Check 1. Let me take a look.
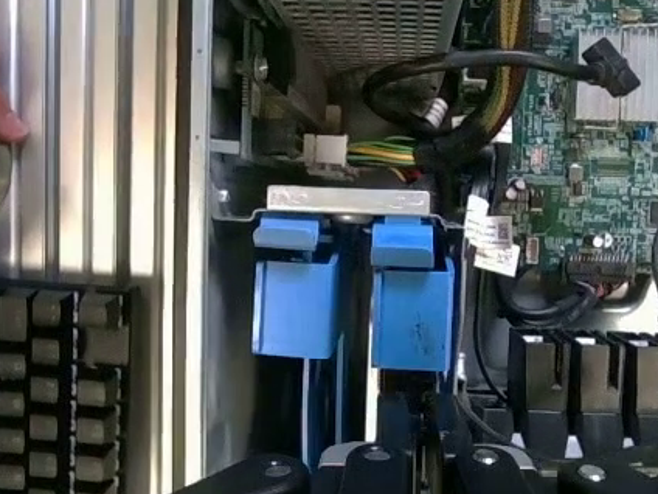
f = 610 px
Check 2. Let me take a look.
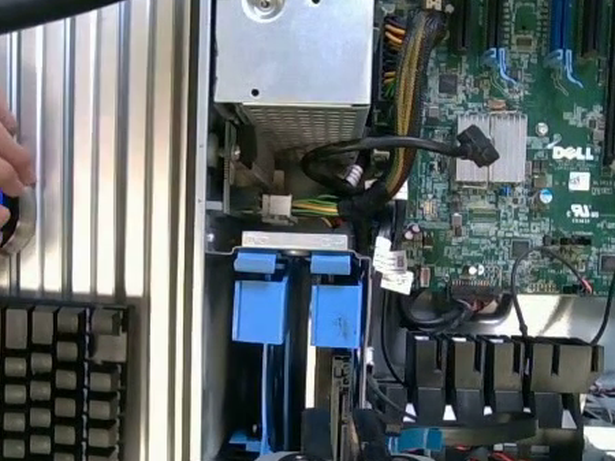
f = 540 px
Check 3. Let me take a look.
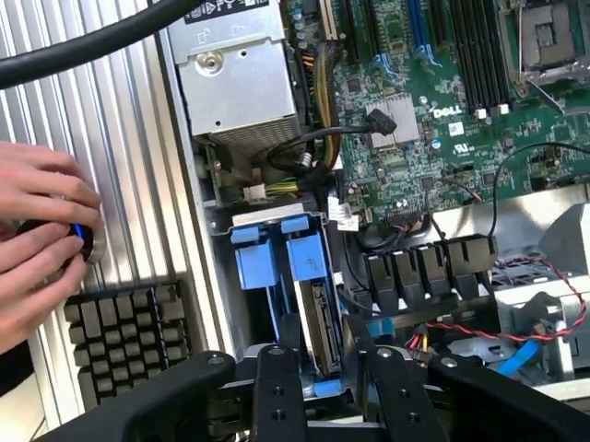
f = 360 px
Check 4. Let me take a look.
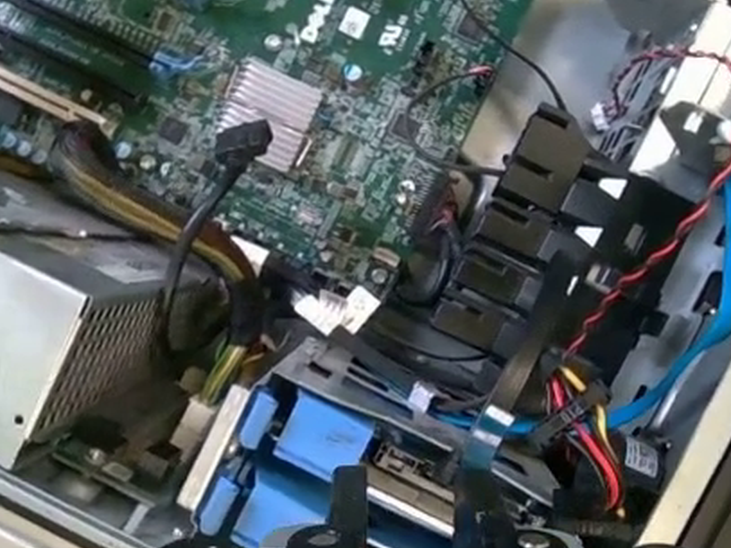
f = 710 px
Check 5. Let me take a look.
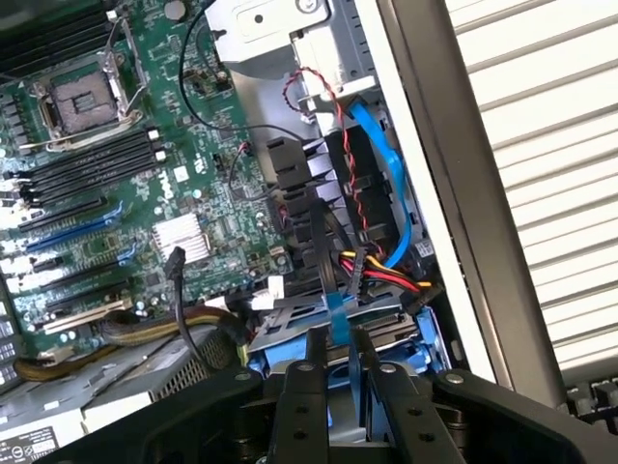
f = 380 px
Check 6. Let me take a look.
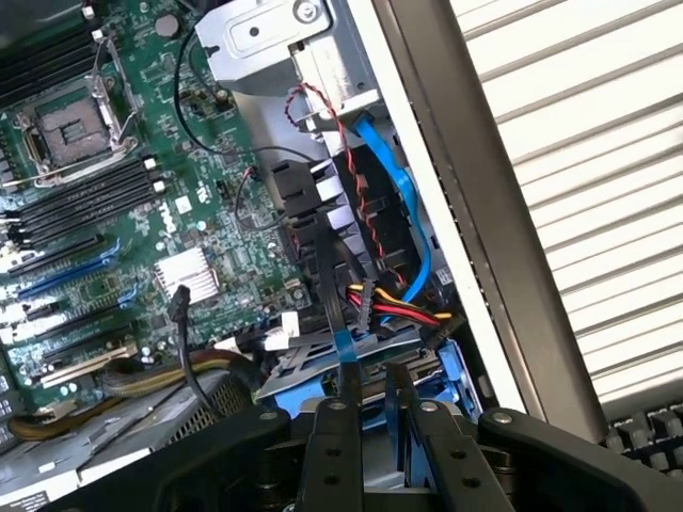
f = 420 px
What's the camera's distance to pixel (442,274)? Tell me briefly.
9.4 in.
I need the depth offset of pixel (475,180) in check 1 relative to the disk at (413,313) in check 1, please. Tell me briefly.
3.2 in.
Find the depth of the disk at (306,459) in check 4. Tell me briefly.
Around 8.9 in.
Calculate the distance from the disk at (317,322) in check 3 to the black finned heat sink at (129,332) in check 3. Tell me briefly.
I'd say 9.0 in.
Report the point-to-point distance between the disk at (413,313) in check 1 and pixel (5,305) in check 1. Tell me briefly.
Roughly 9.4 in in a straight line.
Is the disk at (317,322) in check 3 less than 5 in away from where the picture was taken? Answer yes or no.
no
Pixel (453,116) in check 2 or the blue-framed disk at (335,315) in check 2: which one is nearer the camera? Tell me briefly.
The blue-framed disk at (335,315) in check 2, it seems.
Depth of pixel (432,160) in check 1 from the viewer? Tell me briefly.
Maybe 9.2 in.
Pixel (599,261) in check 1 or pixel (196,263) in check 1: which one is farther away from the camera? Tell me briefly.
Pixel (599,261) in check 1, it's more distant.
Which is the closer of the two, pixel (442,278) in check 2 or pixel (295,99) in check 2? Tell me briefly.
The nearer one is pixel (295,99) in check 2.
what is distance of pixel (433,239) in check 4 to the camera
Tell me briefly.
The depth is 14.1 in.
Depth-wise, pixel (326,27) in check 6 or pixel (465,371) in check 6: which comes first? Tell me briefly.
Should be pixel (465,371) in check 6.
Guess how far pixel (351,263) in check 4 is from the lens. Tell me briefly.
14.3 in from the camera.
